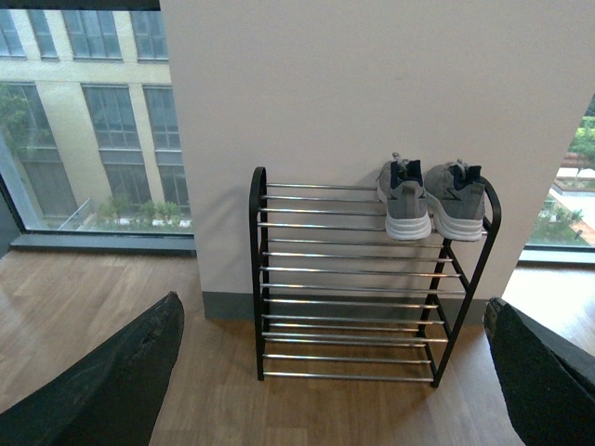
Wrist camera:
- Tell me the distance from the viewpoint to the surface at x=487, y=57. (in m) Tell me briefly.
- Seen from the camera, the surface at x=487, y=57 lies at a depth of 0.677 meters.
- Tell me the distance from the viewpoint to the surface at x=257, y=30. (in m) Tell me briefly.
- Seen from the camera, the surface at x=257, y=30 lies at a depth of 0.671 meters.
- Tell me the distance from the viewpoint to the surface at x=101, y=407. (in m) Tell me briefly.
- Seen from the camera, the surface at x=101, y=407 lies at a depth of 0.066 meters.
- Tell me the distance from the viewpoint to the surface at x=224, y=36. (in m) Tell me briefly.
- Seen from the camera, the surface at x=224, y=36 lies at a depth of 0.681 meters.
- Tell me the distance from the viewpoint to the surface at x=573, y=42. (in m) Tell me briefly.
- Seen from the camera, the surface at x=573, y=42 lies at a depth of 0.663 meters.
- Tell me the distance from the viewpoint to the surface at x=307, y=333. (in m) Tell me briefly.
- Seen from the camera, the surface at x=307, y=333 lies at a depth of 1.080 meters.
